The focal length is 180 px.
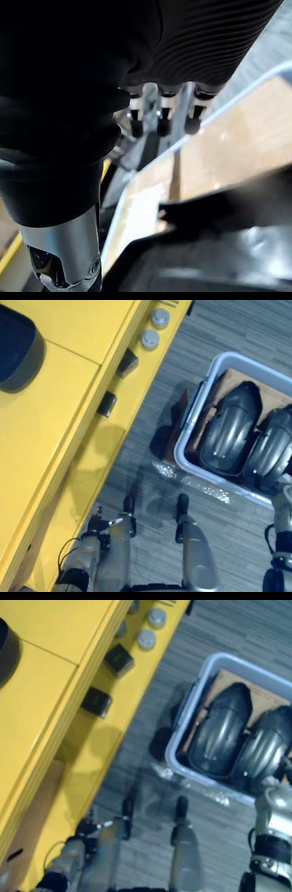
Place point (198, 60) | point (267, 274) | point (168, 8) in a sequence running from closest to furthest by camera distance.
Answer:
point (168, 8)
point (198, 60)
point (267, 274)

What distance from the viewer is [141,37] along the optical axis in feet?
0.201

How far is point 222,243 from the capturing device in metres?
0.158

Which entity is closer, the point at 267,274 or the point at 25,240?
the point at 25,240

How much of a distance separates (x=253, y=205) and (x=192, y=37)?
143mm

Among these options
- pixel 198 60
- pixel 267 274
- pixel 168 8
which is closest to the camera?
pixel 168 8

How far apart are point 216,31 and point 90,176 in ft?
0.235

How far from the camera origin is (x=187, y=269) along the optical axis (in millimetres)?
169

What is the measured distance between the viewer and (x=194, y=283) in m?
0.155

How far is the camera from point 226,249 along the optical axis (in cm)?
15.3

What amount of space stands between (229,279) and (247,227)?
1.66 inches

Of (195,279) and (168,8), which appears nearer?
(168,8)

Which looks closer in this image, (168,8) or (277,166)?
(168,8)

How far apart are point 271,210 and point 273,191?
0.60 inches

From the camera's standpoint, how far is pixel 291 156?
0.506 ft

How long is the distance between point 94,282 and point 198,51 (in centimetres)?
12.2

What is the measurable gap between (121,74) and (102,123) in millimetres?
18

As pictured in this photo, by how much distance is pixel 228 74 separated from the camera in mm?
99

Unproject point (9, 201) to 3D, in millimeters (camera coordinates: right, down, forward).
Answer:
(-46, 19, 60)

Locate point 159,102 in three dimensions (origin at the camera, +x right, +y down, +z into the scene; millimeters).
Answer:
(11, -36, 152)

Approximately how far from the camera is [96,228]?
8.7 cm

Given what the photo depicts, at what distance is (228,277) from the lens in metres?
0.138

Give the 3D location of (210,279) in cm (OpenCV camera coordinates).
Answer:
(5.3, 10.9, 14.8)
